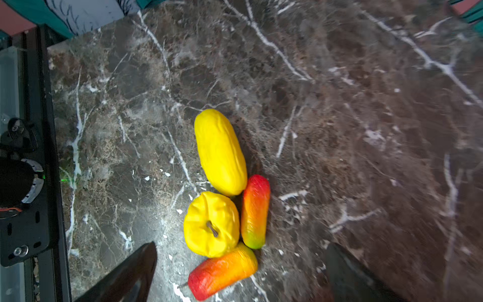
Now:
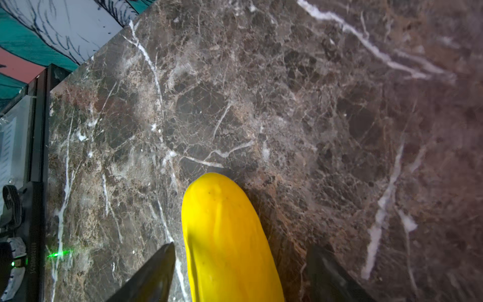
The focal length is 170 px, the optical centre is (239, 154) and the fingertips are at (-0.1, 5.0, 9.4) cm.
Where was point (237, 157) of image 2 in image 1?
[221, 108]
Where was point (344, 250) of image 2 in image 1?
[270, 147]
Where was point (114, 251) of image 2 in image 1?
[133, 163]
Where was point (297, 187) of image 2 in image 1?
[252, 122]
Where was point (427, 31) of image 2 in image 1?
[308, 61]
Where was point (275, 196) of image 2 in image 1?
[241, 127]
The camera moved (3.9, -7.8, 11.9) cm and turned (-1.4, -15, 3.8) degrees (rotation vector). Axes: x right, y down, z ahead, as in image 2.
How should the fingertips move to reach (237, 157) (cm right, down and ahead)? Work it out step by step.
Match in image 1: (221, 108)
Lens distortion: small, but non-square pixels can throw off triangulation
Estimated depth ≈ 14.9 cm
Right of the camera = (x - centre x) · depth / focal length = (237 - 239) · 14.9 / 170 = -0.2 cm
Down from the camera = (y - centre y) · depth / focal length = (157 - 154) · 14.9 / 170 = 0.3 cm
From the fingertips = (right, down, depth) - fingertips = (-0.2, 0.3, 14.9) - (-0.1, 5.0, 9.4) = (-0.1, -4.7, 5.5) cm
Would the fingertips close on that exact spot? no
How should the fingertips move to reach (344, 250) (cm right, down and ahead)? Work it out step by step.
Match in image 1: (270, 147)
Lens distortion: small
Without the rotation = (270, 147) rotated by (1.4, 15, -3.8) degrees = (319, 138)
Disparity in y = 138 - 250 = -112 px
Pixels from centre = 138 - 154 = -16 px
Depth = (focal length · move down - pixels from centre · move ahead) / disparity = (170 · (-7.8) - (-16) · 11.9) / (-112) = (-1326 - (-190.4)) / (-112) = -1135.6 / (-112) = 10.1 cm
Right of the camera ≈ 6.2 cm
Down from the camera ≈ 5.3 cm
From the fingertips = (right, down, depth) - fingertips = (6.2, 5.3, 10.1) - (-0.1, 5.0, 9.4) = (6.3, 0.3, 0.7) cm
Would the fingertips close on that exact spot? no
